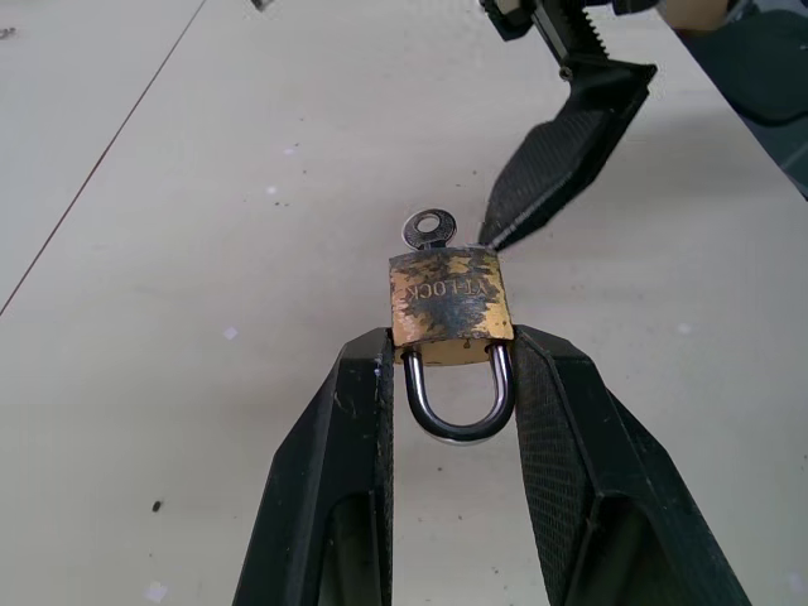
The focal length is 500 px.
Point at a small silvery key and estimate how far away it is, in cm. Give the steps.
Position in the image: (429, 230)
Edge pixels: (402, 233), (456, 223)
Apparent size = √((456 - 402)² + (233 - 223)²) = 55 px
Physical size ≈ 1.2 cm
Distance = focal length × physical size / apparent size = 500 × 1.2 / 55 = 10.9 cm
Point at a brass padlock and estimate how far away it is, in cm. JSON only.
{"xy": [450, 313], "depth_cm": 9.5}
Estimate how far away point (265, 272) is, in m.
0.225
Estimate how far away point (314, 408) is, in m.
0.074
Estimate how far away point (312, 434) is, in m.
0.069
